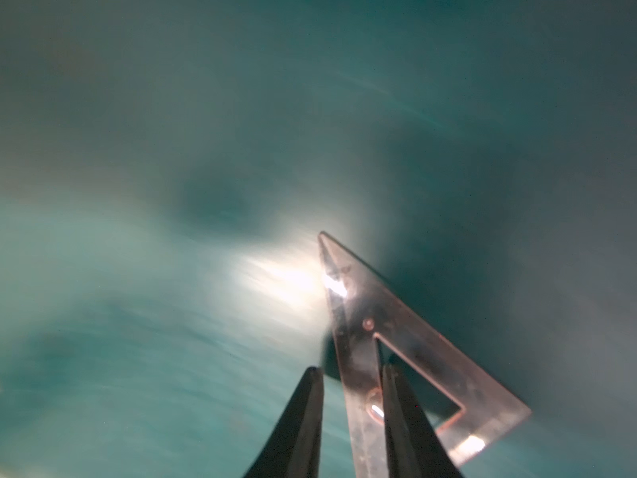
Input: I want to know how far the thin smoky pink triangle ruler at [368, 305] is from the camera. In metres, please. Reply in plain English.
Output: In camera coordinates, the thin smoky pink triangle ruler at [368, 305] has a depth of 0.09 m.
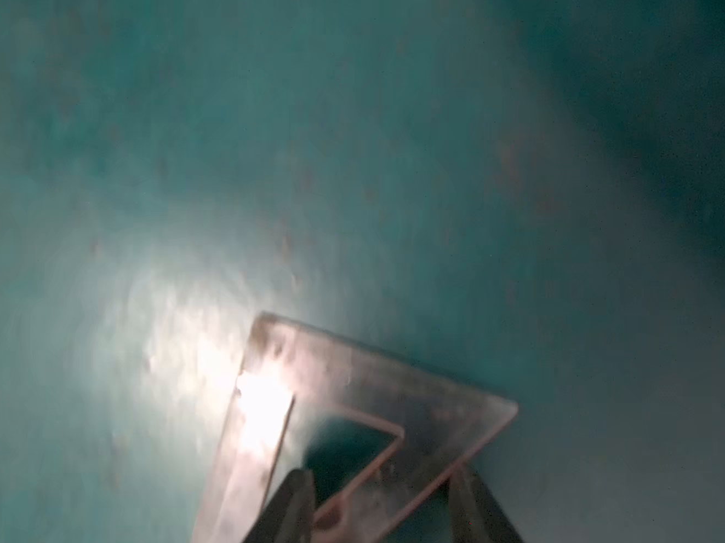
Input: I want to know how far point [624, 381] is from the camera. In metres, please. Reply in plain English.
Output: In camera coordinates, point [624, 381] has a depth of 0.10 m.
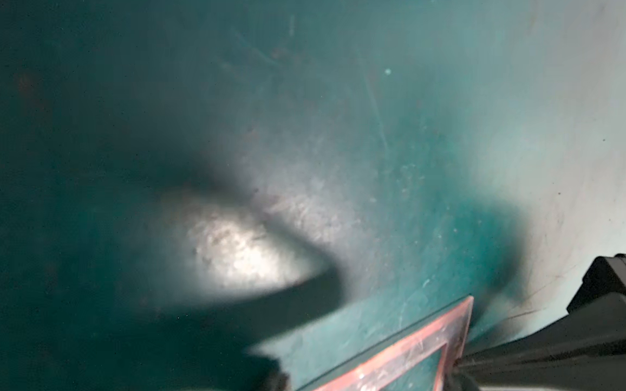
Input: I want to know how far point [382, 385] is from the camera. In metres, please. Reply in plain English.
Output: In camera coordinates, point [382, 385] has a depth of 0.13 m.
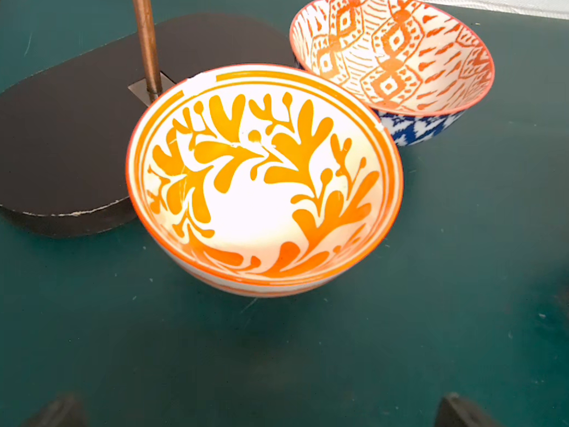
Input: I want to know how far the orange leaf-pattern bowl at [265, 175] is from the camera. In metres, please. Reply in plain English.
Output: In camera coordinates, the orange leaf-pattern bowl at [265, 175] has a depth of 0.18 m.
